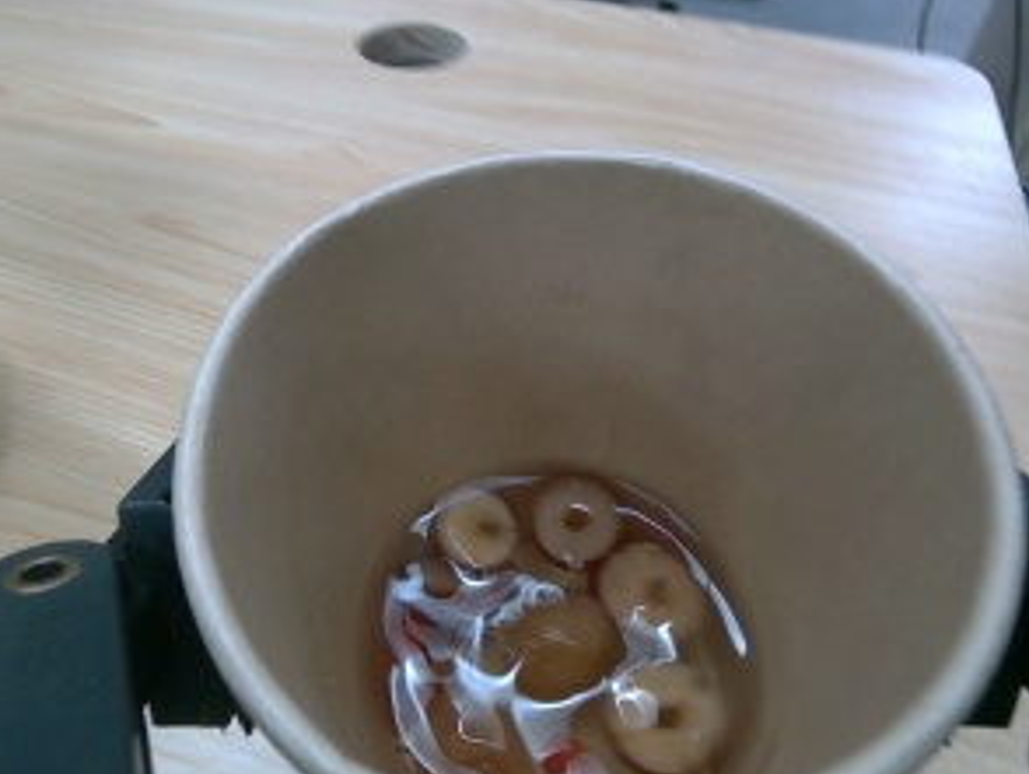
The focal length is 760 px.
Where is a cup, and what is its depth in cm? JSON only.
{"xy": [579, 309], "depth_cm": 11.5}
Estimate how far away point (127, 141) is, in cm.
28.0
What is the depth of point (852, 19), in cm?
187.6
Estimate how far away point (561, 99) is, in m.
0.31
